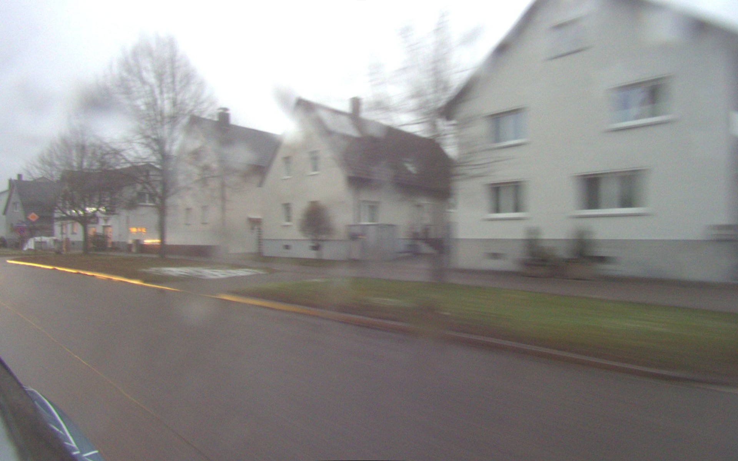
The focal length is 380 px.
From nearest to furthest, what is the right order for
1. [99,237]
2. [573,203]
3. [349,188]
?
[573,203] < [349,188] < [99,237]

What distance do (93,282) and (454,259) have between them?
1480 cm

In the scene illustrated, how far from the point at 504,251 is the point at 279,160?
15169 mm

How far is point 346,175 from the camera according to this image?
67.5ft

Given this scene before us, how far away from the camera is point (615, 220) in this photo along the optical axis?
12.1 meters

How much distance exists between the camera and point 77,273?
1715cm

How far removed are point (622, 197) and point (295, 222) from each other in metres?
16.5

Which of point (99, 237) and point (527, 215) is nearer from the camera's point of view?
point (527, 215)

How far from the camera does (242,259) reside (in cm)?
2155

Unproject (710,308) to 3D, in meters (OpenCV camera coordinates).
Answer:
(6.04, 1.35, 6.68)

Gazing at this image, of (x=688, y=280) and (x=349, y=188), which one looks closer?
(x=688, y=280)

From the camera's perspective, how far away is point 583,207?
42.2 feet

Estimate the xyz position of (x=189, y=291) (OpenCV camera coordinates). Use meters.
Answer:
(-4.85, 1.69, 10.68)

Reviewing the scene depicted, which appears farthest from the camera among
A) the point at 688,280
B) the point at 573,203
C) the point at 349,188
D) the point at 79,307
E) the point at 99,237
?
the point at 99,237

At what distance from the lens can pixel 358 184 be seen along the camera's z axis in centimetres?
2122

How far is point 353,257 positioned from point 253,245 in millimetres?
9660

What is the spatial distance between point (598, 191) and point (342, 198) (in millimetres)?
11954

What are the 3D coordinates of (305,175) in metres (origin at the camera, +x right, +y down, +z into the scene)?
(-3.38, -3.05, 22.53)

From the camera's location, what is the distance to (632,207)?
12.0 metres

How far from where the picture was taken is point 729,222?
405 inches

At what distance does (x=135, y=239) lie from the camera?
31538 mm

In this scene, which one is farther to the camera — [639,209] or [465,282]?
[639,209]

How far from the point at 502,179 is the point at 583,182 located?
2.74 metres
